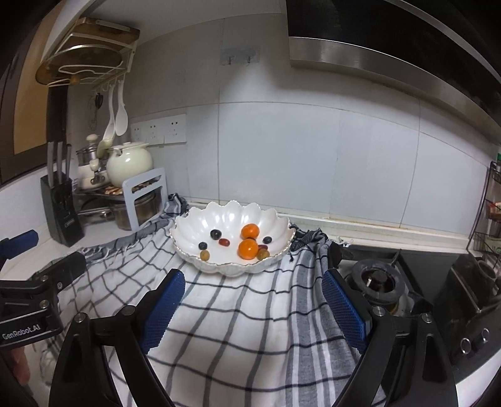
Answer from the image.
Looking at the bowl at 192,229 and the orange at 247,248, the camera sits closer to the orange.
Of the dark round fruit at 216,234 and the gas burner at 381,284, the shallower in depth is the gas burner.
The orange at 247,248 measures 0.044 m across.
